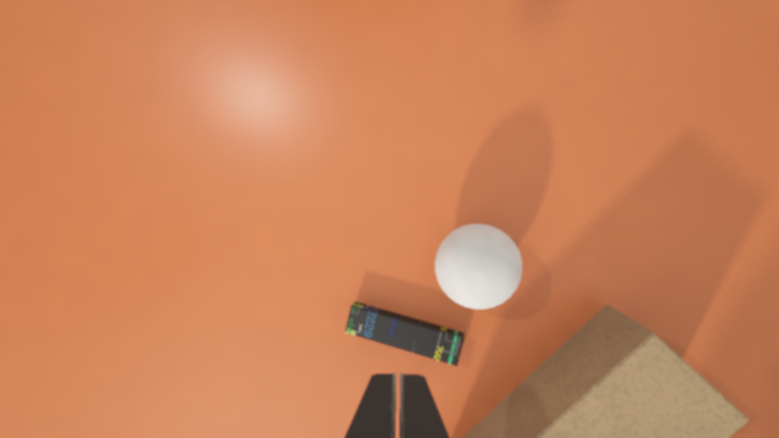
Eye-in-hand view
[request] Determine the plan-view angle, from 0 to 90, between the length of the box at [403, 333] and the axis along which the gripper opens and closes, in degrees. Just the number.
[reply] 13
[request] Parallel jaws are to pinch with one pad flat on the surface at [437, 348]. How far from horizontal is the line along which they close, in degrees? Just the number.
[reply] 90
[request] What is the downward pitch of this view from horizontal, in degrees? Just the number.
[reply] 80
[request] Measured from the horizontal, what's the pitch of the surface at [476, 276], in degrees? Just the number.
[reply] 7
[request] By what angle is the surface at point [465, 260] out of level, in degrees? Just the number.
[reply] 23
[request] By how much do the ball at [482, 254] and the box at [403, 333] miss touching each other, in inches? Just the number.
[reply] 0.8
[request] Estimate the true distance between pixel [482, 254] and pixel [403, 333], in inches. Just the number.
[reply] 2.6
